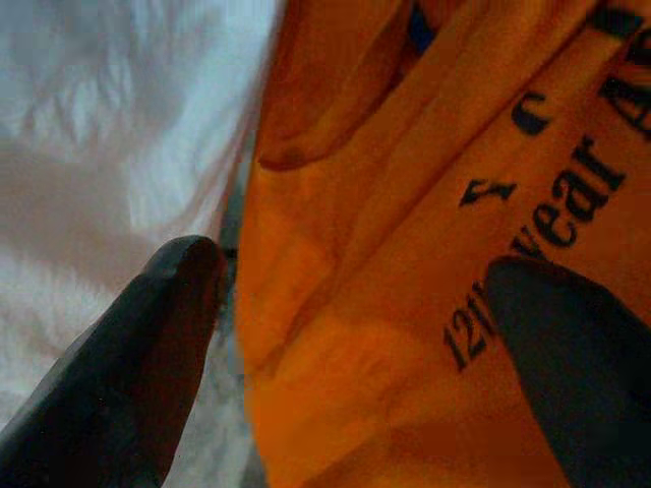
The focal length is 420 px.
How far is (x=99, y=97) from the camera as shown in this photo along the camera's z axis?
0.16m

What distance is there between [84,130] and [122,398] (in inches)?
5.50

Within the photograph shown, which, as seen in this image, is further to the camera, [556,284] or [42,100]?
[42,100]

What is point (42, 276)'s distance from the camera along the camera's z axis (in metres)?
0.17

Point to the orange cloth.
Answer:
(407,202)

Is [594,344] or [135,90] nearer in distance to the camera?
[594,344]

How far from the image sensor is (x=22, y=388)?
20.3cm

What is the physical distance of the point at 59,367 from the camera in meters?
0.06

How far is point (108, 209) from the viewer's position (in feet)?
0.61

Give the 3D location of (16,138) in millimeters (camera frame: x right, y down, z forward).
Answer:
(-105, -36, 140)

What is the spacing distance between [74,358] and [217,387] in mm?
713

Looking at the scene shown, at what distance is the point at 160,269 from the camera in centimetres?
7.7

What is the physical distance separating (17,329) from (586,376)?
0.21 meters

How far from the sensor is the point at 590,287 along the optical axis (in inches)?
3.03

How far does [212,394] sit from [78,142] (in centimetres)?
63.3

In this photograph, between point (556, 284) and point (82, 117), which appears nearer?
point (556, 284)

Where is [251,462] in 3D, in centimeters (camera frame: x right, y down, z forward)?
(-12.2, 35.9, 67.5)

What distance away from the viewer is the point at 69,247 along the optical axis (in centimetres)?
17.3
